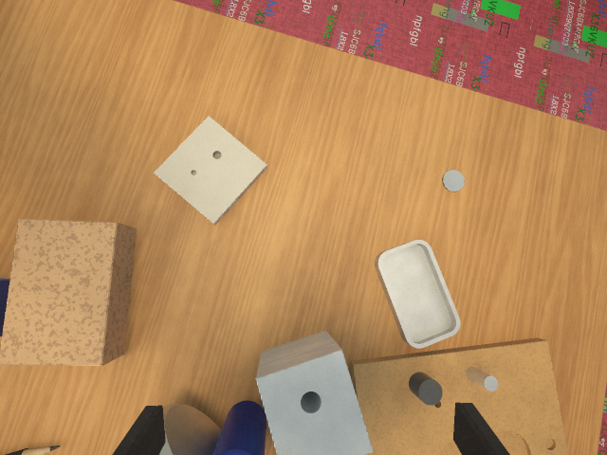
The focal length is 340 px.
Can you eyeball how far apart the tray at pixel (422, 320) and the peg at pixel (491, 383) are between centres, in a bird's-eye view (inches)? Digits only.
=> 3
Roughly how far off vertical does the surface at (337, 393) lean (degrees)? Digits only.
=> 90
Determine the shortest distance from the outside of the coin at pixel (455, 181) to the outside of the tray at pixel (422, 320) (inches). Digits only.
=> 2
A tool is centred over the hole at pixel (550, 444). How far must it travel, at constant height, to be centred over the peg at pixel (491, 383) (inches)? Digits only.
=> 3
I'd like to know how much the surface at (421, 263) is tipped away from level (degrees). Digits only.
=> 0
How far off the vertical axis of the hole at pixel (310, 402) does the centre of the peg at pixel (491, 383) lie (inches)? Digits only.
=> 5
